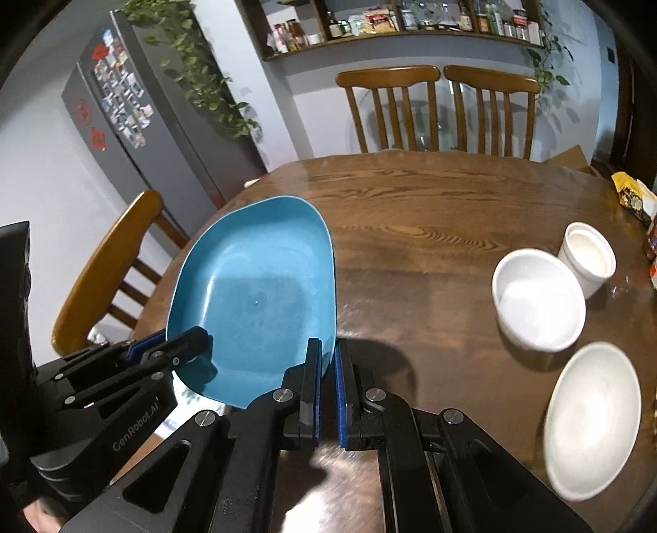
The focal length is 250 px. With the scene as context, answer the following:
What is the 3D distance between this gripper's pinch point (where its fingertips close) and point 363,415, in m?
0.057

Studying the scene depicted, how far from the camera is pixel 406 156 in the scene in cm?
46.4

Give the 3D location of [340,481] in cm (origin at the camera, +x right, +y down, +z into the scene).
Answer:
(1.4, 18.3, 17.7)

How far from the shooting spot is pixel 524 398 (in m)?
0.168

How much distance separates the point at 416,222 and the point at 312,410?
32.6cm

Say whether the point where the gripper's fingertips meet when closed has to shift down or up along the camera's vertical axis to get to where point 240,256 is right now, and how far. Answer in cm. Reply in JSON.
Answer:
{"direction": "up", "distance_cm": 5.5}

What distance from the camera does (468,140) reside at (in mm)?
878

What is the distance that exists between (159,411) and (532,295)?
33.7 cm

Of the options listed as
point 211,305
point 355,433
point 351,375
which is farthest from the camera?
point 211,305

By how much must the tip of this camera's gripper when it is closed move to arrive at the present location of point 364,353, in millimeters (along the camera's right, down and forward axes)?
(40, 39, 123)

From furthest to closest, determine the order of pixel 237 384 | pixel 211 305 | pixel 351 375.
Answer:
pixel 211 305 → pixel 237 384 → pixel 351 375

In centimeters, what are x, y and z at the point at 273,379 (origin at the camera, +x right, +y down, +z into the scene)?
(-3.1, 5.8, 13.9)

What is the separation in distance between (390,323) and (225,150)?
4.089 ft

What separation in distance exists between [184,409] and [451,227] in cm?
42.7

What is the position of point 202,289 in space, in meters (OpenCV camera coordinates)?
(-0.095, 0.007, 0.179)

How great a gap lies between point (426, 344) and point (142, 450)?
1.303 feet

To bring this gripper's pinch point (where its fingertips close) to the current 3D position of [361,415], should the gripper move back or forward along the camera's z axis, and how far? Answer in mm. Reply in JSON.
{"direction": "back", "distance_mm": 55}

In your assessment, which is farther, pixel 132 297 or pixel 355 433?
pixel 132 297

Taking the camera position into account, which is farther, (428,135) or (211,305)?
(428,135)

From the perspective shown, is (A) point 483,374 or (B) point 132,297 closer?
(A) point 483,374

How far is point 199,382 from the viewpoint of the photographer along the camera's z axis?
0.457ft

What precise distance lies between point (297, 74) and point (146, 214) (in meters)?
1.068

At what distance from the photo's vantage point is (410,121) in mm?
885

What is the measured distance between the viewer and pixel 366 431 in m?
0.067

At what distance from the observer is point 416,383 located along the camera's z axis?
21.7 centimetres

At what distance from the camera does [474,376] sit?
0.663ft

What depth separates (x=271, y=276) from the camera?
0.549 ft
